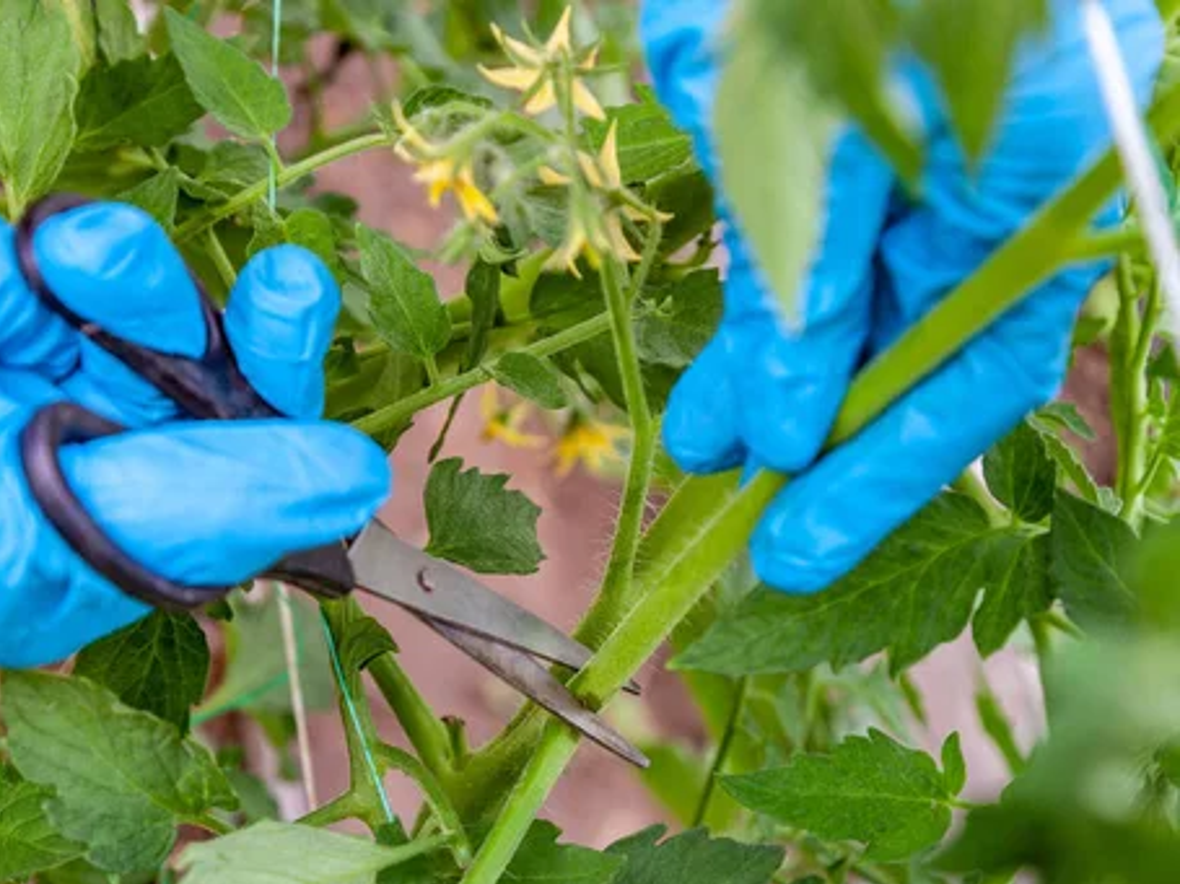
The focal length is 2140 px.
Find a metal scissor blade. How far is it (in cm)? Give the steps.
Position in the image: (457, 600)
Endpoints: (348, 548), (639, 688)
Apparent size = sqrt((639 - 348)^2 + (688 - 548)^2) = 323 px
Real size ≈ 6.3 cm
Depth = focal length * real size / apparent size = 2140 * 6.3 / 323 = 41.7 cm
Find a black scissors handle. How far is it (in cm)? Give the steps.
Position in the image: (190, 397)
Endpoints: (19, 221), (226, 589)
Apparent size = sqrt((226 - 19)^2 + (589 - 221)^2) = 422 px
Real size ≈ 8.0 cm
Depth = focal length * real size / apparent size = 2140 * 8.0 / 422 = 40.6 cm
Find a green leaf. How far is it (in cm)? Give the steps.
Position in the image: (864, 602)
Endpoints: (680, 667), (1015, 535)
Apparent size = sqrt((1015 - 680)^2 + (667 - 535)^2) = 360 px
Real size ≈ 6.7 cm
Depth = focal length * real size / apparent size = 2140 * 6.7 / 360 = 39.8 cm
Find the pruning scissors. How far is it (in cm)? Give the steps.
Position in the image: (312, 569)
Endpoints: (22, 268), (644, 760)
Apparent size = sqrt((644 - 22)^2 + (760 - 268)^2) = 793 px
Real size ≈ 15.5 cm
Depth = focal length * real size / apparent size = 2140 * 15.5 / 793 = 41.8 cm
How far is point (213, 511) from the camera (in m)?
0.39
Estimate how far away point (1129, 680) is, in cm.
25.2
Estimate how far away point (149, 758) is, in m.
0.41
